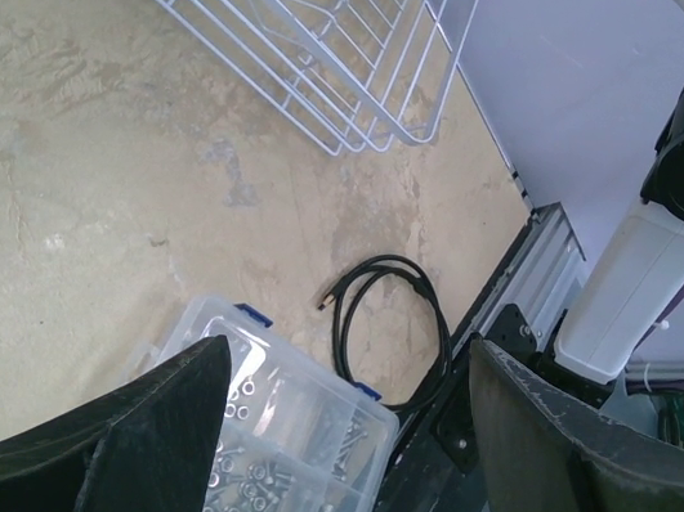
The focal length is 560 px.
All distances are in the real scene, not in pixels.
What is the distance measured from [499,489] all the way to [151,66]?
1.269 ft

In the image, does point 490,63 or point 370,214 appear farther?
point 490,63

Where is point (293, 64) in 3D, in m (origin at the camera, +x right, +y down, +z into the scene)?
(-0.041, -0.164, 0.478)

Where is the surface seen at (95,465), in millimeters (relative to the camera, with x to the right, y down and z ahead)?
(-34, 29, 78)

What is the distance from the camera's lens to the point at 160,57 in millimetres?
412

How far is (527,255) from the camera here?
27.16 inches

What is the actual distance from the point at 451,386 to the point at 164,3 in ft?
1.387

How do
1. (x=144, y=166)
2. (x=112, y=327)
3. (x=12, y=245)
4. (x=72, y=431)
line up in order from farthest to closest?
(x=144, y=166) > (x=112, y=327) > (x=12, y=245) > (x=72, y=431)

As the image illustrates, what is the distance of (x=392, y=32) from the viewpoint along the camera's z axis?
1.828 ft

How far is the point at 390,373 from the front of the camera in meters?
0.514

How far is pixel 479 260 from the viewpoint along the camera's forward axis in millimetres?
632

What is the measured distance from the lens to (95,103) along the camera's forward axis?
37.7 cm

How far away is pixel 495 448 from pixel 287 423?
0.319 m

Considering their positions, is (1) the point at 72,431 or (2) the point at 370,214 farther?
(2) the point at 370,214

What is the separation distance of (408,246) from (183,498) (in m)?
0.457

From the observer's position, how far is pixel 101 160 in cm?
37.4

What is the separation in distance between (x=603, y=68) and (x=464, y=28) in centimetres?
17.7

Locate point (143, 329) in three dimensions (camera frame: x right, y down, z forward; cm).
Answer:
(-13.1, 4.9, 37.6)

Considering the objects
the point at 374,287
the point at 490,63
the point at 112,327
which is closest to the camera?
the point at 112,327

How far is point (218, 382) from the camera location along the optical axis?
139mm

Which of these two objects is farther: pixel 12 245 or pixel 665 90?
pixel 665 90

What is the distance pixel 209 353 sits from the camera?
0.132 m

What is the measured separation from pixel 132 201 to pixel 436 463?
0.360 meters
